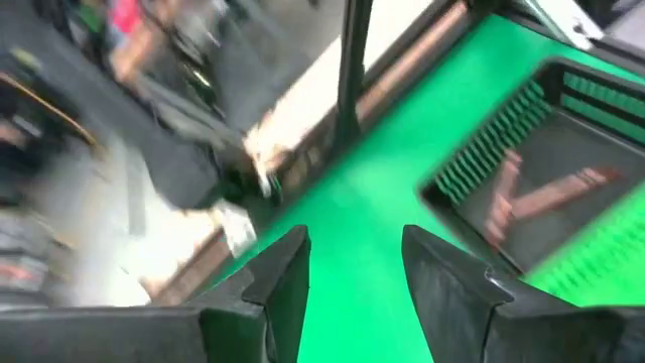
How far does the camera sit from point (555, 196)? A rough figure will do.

Its depth is about 0.26 meters.

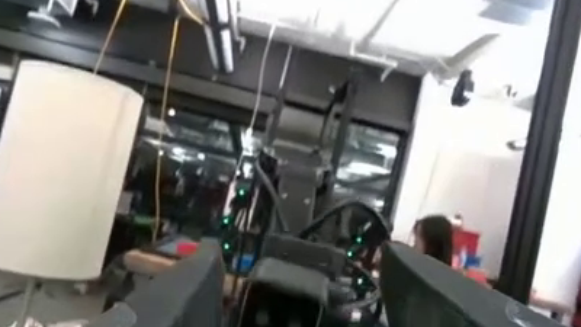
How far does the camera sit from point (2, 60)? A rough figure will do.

Its depth is about 3.73 meters.

